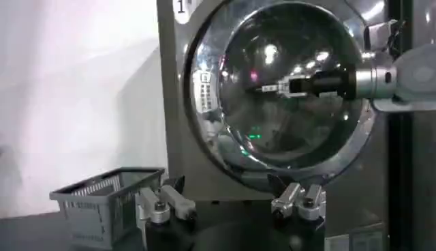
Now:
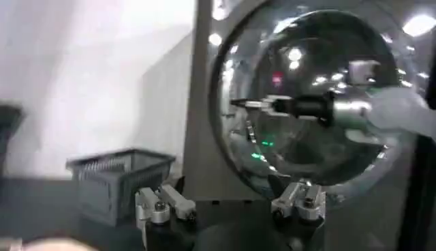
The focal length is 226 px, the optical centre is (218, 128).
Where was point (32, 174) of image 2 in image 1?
[17, 214]
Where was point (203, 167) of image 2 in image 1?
[190, 172]
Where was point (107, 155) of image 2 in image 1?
[93, 178]
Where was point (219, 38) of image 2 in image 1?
[185, 43]
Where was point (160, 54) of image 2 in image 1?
[132, 70]
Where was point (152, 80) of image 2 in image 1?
[129, 96]
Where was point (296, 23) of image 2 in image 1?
[255, 18]
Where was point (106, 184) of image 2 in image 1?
[96, 208]
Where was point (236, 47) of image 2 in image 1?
[202, 49]
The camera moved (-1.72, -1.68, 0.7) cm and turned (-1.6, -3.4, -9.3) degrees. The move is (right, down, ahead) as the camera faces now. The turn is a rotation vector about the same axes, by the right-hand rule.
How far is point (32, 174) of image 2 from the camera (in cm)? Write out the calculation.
Same point in image 1: (17, 214)
Lens distortion: small
Corrected for the turn = (17, 214) rotated by (1.6, 3.4, 9.3) degrees = (31, 172)
Disparity in y = 172 − 174 = -2 px, too small to triangulate
Depth ≈ 137.2 cm
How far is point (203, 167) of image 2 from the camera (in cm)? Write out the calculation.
Same point in image 1: (190, 172)
Lens distortion: small
Corrected for the turn = (190, 172) rotated by (1.6, 3.4, 9.3) degrees = (197, 161)
Disparity in x = 197 − 203 = -6 px, too small to triangulate
Depth ≈ 63.9 cm
